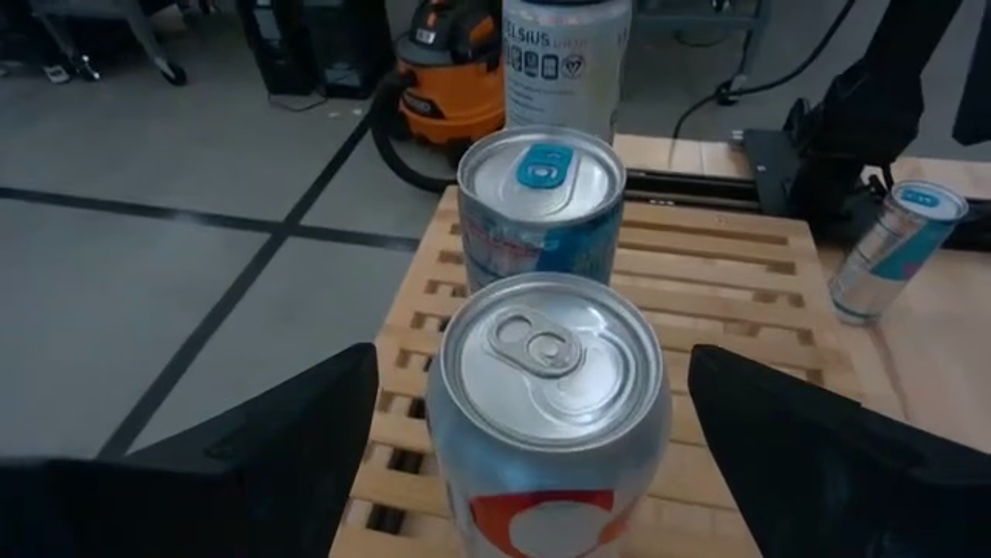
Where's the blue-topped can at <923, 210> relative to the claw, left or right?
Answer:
Right.
